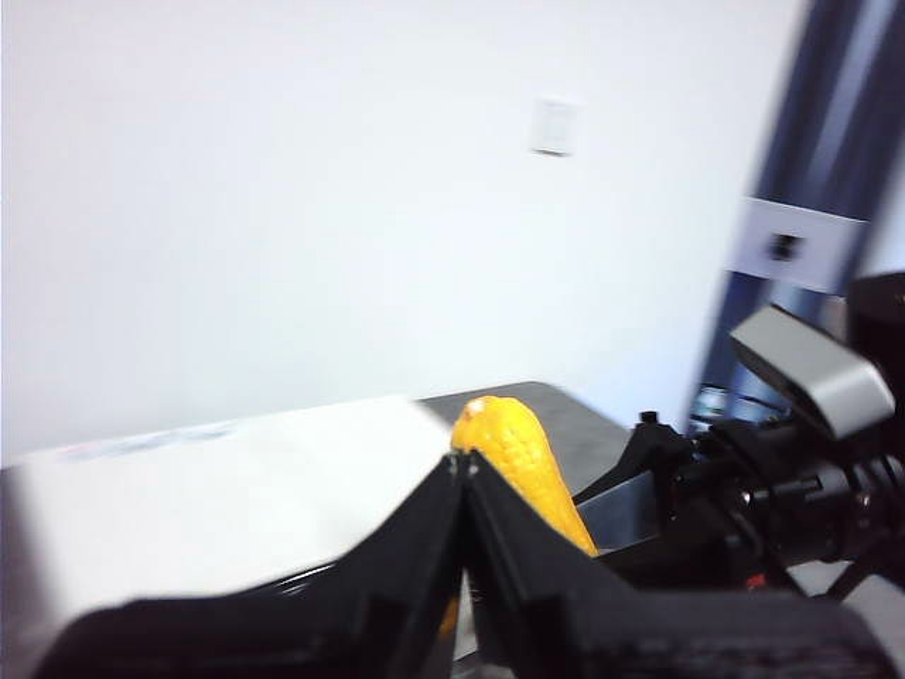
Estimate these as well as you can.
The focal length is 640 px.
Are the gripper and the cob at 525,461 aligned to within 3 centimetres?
yes
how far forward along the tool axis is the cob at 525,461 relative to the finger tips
Projected onto the approach axis, the distance from the fingertips to the cob at 525,461 comes to 3.1 centimetres.
